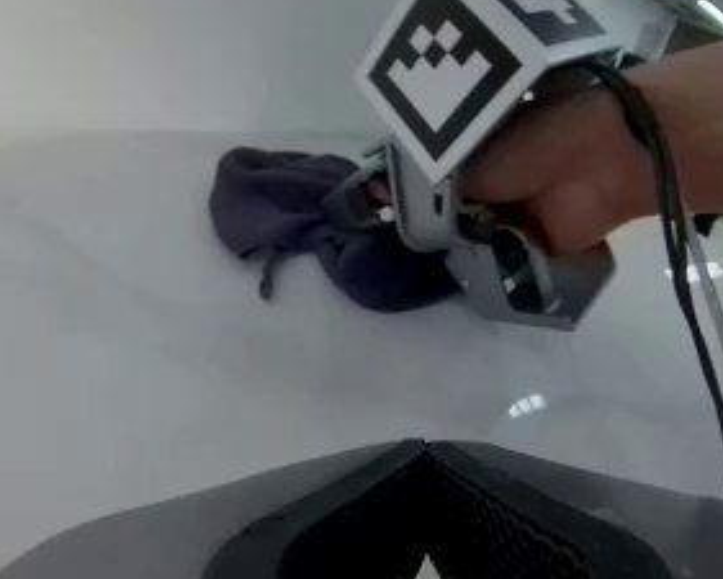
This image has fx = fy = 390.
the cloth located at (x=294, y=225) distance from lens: 10 in
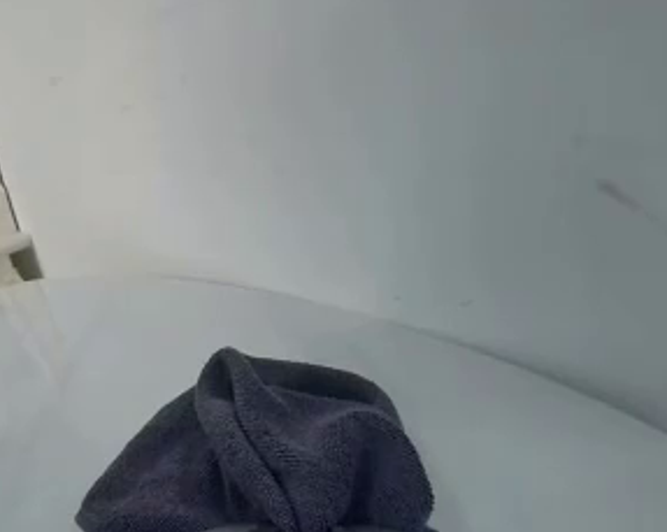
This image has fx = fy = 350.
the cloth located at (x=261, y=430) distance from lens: 4 in
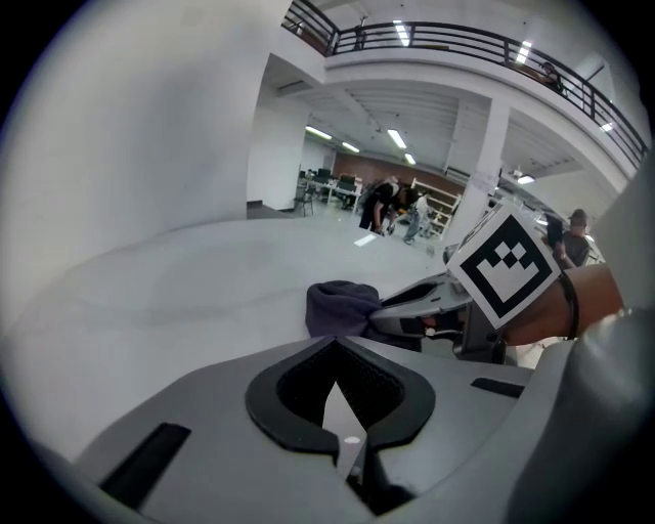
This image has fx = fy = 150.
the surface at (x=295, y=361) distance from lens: 3 in
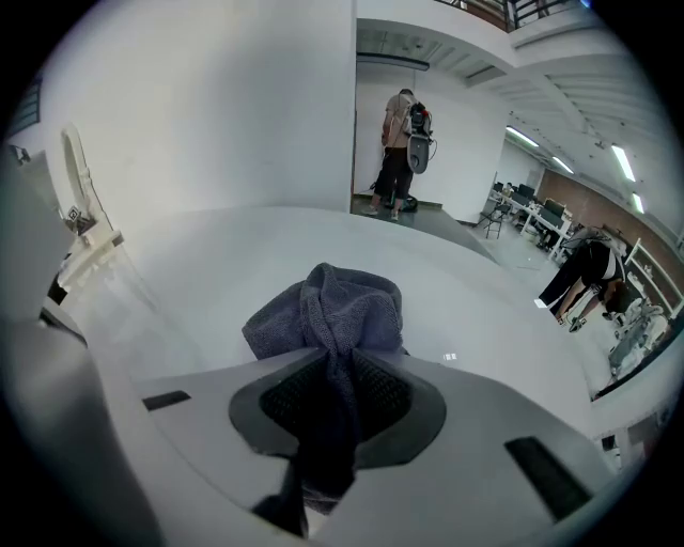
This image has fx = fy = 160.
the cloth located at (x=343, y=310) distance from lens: 5 in
